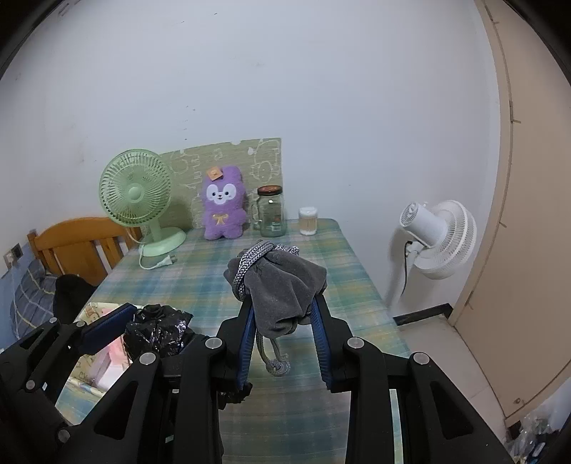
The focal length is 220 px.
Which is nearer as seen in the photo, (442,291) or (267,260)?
(267,260)

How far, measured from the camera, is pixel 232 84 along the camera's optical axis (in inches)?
20.52

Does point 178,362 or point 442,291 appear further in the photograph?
point 442,291

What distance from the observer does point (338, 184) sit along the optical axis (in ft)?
2.31

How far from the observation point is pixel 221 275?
495 millimetres

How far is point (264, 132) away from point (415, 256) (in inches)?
25.55

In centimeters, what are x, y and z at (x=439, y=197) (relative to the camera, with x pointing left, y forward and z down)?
(-65.6, 73.7, -20.5)

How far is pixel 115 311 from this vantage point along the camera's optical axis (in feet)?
0.38

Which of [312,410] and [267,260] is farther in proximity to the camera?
[312,410]

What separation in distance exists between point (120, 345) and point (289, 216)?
627 mm

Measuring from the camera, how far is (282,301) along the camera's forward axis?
108 mm

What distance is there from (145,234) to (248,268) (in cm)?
80.1

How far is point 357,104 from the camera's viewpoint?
57.0cm

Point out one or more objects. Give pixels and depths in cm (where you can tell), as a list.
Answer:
- grey drawstring pouch (282, 289): 11.1 cm
- braided grey cord (243, 265)
- white fan (439, 236): 58.7 cm
- black bag (157, 332): 11.6 cm

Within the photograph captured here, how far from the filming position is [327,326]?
0.294ft

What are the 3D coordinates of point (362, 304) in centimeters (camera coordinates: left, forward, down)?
(-14.8, 38.8, 11.1)

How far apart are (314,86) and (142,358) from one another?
73.0cm

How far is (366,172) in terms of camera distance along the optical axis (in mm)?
687
